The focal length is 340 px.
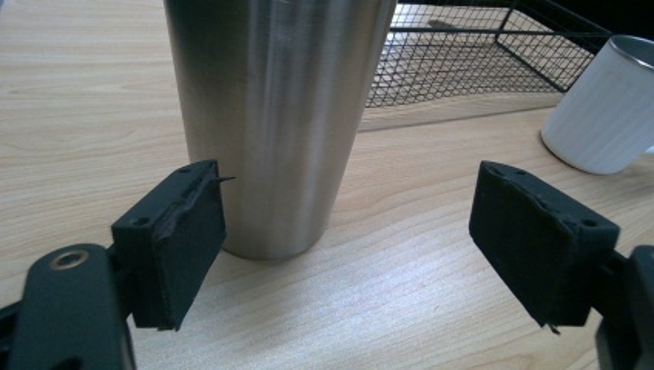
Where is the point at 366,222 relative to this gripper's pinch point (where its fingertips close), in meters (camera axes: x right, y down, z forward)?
(0.018, 0.020, 0.121)

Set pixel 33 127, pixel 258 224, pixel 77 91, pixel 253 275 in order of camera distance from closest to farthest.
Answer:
pixel 258 224, pixel 253 275, pixel 33 127, pixel 77 91

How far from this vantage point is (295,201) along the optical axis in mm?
164

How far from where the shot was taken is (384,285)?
0.668 ft

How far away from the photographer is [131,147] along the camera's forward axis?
24.1 centimetres

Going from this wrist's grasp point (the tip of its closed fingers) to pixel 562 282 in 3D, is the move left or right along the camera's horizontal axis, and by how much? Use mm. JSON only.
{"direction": "right", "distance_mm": 40}

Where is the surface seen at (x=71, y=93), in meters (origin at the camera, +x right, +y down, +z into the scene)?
(-0.206, -0.074, 0.269)

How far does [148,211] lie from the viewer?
0.233ft

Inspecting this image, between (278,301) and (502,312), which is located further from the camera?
(502,312)

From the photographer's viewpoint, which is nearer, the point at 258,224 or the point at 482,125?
the point at 258,224

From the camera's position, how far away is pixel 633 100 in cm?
26.8

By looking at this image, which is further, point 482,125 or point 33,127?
point 482,125

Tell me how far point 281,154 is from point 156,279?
0.261 feet

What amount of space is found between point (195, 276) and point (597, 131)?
0.352 metres

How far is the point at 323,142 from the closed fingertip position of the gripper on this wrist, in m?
0.040

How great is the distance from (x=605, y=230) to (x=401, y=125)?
0.259 metres

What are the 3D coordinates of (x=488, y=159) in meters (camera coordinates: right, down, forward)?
(0.150, -0.023, 0.307)

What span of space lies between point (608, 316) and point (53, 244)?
239 millimetres

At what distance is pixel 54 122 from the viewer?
0.800ft

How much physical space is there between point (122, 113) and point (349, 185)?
0.188m

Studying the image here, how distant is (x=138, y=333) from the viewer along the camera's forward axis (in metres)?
0.162

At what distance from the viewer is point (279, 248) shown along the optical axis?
192mm

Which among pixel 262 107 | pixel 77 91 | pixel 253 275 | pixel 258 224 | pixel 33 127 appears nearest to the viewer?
pixel 262 107

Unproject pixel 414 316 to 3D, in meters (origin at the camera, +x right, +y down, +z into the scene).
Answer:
(0.052, 0.077, 0.194)

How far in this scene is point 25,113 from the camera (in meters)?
0.245

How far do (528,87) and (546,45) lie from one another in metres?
0.188

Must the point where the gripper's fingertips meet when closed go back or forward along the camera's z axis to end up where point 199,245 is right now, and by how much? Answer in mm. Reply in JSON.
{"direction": "back", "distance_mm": 27}
